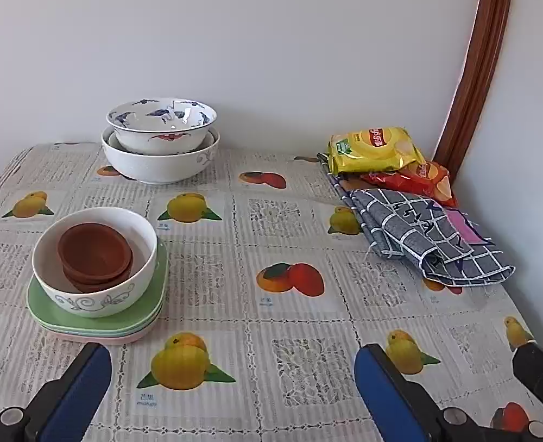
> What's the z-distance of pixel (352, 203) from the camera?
roughly 570 mm
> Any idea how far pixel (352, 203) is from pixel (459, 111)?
roughly 441 mm
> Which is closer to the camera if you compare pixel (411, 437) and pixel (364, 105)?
pixel (411, 437)
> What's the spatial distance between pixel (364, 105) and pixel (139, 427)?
roughly 718 mm
